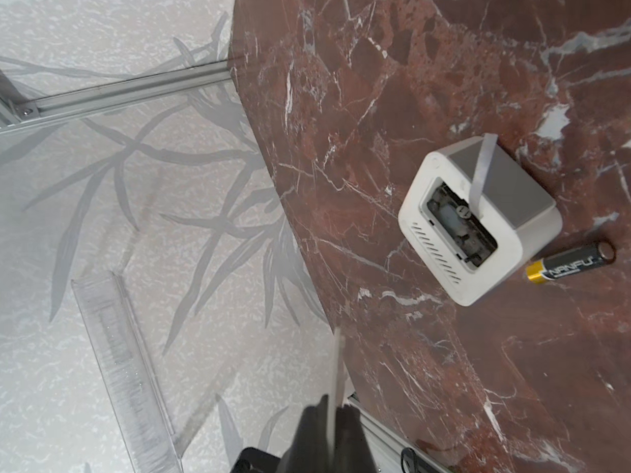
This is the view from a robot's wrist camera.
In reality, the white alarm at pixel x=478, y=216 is 9.4cm wide.
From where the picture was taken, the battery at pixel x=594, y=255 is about 18.4cm away.
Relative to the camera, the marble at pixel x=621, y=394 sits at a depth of 21.1cm.
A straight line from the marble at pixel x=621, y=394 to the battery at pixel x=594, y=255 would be 9.5cm long.
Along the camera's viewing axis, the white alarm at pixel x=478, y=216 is 21.0cm out.
